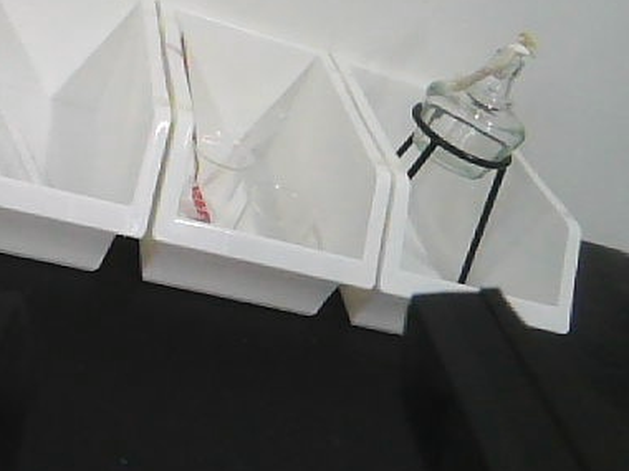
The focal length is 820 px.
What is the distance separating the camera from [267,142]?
69.8 cm

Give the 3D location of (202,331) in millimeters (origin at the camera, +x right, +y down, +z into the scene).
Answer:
(-70, 61, 524)

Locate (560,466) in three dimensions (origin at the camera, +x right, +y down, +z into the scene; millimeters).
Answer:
(23, 22, 86)

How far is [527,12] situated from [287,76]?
213 mm

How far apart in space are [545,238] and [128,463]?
1.164 ft

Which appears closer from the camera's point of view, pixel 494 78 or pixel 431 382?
pixel 431 382

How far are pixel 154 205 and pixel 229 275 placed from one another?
0.08 metres

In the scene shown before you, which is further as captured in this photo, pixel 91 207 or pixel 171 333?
pixel 171 333

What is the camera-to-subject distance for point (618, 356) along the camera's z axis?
0.74 metres

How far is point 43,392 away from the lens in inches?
16.95

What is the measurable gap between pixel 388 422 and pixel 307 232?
0.15 metres

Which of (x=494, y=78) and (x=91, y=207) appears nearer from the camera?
(x=91, y=207)

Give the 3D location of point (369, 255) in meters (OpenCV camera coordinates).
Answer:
(0.036, 0.012, 0.545)

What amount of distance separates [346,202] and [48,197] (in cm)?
21.2

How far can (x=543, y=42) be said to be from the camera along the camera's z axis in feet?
2.41

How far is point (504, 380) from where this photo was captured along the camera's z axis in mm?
97

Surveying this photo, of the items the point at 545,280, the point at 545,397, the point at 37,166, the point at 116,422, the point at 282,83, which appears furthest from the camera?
the point at 282,83

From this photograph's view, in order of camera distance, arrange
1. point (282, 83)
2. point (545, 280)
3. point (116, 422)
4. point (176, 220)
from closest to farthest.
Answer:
1. point (116, 422)
2. point (176, 220)
3. point (545, 280)
4. point (282, 83)

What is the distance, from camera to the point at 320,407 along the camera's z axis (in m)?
0.52

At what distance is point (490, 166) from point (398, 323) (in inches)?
5.17

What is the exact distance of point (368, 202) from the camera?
551 mm

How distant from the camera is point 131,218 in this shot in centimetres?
47.3

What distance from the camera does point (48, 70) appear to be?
2.053ft
